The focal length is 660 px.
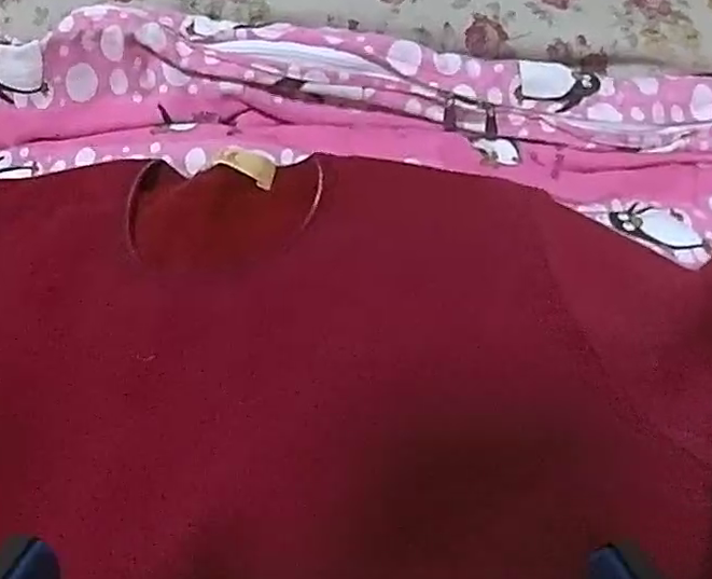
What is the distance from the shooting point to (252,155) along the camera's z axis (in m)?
0.33

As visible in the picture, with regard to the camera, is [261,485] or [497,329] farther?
[497,329]

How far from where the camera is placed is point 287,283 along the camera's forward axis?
0.27 metres

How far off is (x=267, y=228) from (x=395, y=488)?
151 mm

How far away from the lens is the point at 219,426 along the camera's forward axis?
212mm

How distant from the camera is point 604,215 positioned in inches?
13.08

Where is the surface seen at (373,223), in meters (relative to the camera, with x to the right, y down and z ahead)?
(0.008, -0.030, 0.297)

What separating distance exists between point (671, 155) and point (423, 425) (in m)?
0.25

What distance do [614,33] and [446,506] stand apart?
0.982 ft

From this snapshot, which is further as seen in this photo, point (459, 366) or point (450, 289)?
point (450, 289)

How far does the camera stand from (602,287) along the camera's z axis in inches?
10.03

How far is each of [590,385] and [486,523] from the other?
0.213 ft

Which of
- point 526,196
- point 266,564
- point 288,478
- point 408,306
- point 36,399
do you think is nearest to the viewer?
point 266,564

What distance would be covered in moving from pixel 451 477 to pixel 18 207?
258 millimetres

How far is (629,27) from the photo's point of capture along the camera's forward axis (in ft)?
1.15

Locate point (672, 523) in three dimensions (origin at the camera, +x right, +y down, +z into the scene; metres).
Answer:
(0.098, 0.069, 0.176)

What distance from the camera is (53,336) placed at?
245 mm

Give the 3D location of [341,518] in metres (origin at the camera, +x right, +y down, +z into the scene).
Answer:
(-0.004, 0.067, 0.185)

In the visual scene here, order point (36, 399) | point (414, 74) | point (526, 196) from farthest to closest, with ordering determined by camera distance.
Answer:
point (414, 74) → point (526, 196) → point (36, 399)

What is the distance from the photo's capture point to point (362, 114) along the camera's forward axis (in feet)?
1.20

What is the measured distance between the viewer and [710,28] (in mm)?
349

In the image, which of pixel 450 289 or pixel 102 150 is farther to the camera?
pixel 102 150
